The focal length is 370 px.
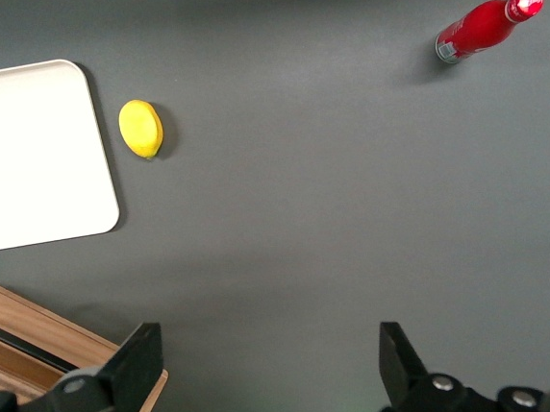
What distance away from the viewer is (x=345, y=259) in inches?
24.03

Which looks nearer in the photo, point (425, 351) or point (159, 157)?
point (159, 157)

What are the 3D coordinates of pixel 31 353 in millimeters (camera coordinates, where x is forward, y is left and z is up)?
(523, 336, -205)

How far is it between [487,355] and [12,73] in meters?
0.902

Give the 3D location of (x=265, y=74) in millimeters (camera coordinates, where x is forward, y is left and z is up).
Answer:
(559, 13, 200)

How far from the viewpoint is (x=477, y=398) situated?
0.097m

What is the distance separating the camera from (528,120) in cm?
56.1

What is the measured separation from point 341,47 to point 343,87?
59 millimetres

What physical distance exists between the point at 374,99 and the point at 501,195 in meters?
0.261

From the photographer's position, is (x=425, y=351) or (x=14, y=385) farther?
(x=425, y=351)

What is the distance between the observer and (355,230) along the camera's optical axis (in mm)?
600

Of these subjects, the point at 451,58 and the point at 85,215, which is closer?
the point at 451,58

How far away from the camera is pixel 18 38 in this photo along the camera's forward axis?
559 millimetres

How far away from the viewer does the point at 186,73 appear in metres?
0.563

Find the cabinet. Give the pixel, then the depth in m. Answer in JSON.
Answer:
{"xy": [45, 341], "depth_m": 0.582}

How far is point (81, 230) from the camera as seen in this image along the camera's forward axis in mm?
610

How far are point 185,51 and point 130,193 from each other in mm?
237

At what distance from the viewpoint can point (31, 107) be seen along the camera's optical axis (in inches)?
22.71
